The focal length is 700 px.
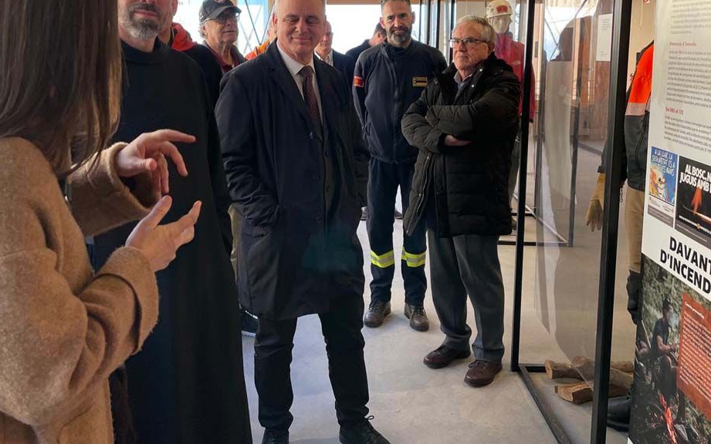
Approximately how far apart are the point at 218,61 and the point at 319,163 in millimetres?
1401

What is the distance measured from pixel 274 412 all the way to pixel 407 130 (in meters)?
1.36

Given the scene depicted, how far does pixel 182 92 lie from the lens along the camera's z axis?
5.82ft

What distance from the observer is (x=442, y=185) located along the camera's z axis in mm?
2972

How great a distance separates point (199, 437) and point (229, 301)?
36 centimetres

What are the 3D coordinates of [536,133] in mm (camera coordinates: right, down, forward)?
(782, -382, 3038)

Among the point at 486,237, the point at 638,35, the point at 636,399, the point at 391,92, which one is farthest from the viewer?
the point at 391,92

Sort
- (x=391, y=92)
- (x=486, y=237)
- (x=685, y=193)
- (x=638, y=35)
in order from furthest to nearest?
(x=391, y=92)
(x=486, y=237)
(x=638, y=35)
(x=685, y=193)

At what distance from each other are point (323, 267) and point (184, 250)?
0.64 metres

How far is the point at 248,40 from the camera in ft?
25.0

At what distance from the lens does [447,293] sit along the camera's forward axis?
322 cm

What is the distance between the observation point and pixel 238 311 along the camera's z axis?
6.39ft

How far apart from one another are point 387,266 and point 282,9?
183 cm

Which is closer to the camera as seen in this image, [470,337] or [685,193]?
[685,193]

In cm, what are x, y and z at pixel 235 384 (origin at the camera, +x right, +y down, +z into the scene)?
(-33, 44, 191)

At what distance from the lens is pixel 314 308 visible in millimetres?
2309

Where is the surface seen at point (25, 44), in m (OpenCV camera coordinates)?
(-0.40, -0.22, 0.84)

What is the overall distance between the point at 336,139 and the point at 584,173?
3.15 ft

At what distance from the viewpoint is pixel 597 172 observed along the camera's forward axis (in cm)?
256

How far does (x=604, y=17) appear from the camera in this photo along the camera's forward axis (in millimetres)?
2299

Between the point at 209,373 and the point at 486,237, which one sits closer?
the point at 209,373

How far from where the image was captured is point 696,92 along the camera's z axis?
5.00ft

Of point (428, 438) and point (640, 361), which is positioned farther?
point (428, 438)
